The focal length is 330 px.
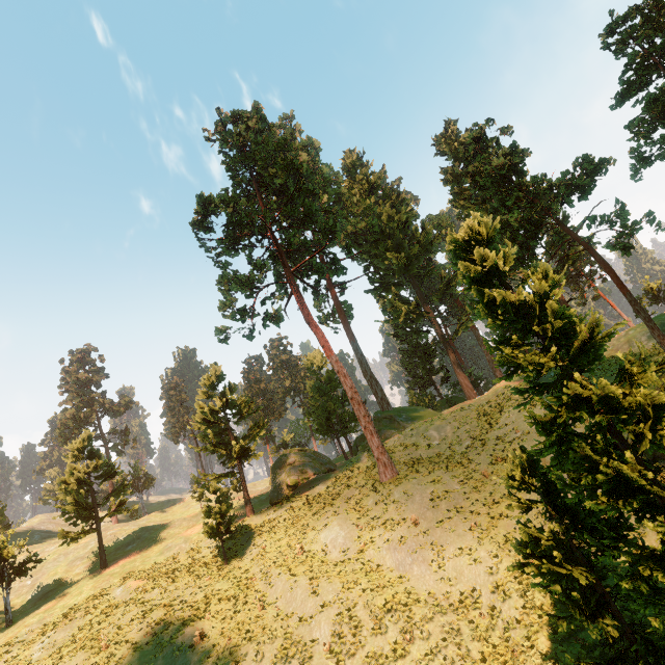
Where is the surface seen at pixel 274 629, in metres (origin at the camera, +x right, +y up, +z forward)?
(-3.23, -16.60, 18.61)

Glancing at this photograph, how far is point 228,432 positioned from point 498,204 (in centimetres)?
3428

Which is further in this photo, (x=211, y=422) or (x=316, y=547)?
(x=211, y=422)

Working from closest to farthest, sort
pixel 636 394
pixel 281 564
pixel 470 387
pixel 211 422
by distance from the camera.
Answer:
pixel 636 394
pixel 281 564
pixel 211 422
pixel 470 387

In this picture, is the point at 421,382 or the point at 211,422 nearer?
the point at 211,422

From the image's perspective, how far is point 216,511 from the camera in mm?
27203

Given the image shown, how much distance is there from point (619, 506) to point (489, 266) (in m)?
7.18

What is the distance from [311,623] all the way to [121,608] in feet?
51.5

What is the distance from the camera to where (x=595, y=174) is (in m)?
23.2

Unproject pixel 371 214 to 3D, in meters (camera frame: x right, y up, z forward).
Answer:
(6.24, 18.89, 53.25)

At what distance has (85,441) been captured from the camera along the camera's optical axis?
36.9 m

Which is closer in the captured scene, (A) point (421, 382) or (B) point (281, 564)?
(B) point (281, 564)

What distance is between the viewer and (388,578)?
20.1 m

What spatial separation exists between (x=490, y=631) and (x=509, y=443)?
45.2ft

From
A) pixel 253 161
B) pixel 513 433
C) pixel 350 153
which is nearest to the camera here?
pixel 513 433

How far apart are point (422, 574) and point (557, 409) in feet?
51.6

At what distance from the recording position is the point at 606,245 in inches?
899

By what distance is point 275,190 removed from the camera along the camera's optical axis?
129ft

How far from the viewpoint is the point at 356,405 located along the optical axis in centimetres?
3064

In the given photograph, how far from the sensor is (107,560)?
117 feet

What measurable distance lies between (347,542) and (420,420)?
2068 centimetres

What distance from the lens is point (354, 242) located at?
2223 inches

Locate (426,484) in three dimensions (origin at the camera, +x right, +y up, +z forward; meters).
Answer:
(7.34, -11.89, 25.97)
